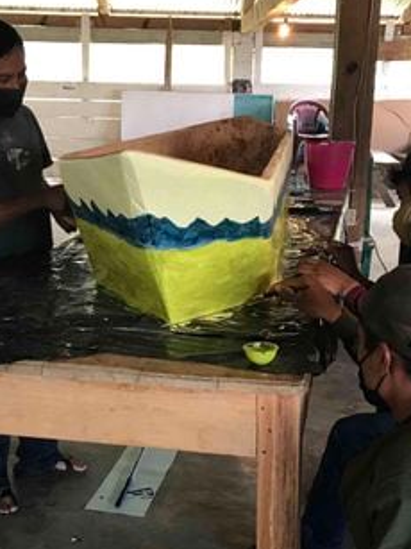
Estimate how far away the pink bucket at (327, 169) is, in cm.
365.8
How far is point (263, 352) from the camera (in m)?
1.497
